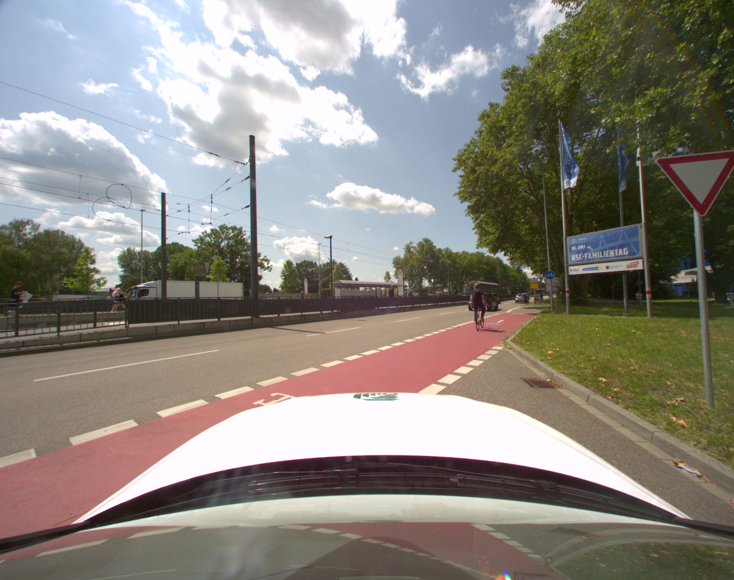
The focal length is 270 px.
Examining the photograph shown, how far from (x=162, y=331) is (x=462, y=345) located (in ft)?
32.5

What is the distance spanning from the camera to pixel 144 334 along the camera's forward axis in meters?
9.04

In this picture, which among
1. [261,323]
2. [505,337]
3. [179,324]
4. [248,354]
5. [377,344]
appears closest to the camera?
[248,354]

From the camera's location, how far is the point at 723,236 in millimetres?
26934

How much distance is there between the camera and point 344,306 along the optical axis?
17.4m

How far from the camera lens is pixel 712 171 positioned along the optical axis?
3252 mm

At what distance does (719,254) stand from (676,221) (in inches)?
462

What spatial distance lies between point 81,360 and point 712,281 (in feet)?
179

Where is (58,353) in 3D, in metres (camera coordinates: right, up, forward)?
(-7.94, -1.63, 6.95)

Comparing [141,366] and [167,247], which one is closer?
[141,366]

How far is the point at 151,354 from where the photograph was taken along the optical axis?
22.5ft

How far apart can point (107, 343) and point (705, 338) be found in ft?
51.2

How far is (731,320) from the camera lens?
1052cm

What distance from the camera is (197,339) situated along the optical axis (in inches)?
355

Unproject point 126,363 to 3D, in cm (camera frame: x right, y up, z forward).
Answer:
(-531, -161, 593)

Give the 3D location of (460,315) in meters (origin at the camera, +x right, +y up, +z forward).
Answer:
(5.83, -1.77, 18.17)

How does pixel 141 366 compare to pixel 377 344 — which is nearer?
pixel 141 366

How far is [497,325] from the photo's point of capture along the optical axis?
39.7ft

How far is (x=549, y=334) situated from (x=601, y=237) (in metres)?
9.17

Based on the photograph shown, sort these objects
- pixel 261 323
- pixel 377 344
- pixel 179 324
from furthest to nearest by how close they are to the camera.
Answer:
pixel 261 323 > pixel 179 324 > pixel 377 344

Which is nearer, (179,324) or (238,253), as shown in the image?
(179,324)

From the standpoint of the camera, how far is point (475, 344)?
7832 millimetres

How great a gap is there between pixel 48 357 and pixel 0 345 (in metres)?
1.33
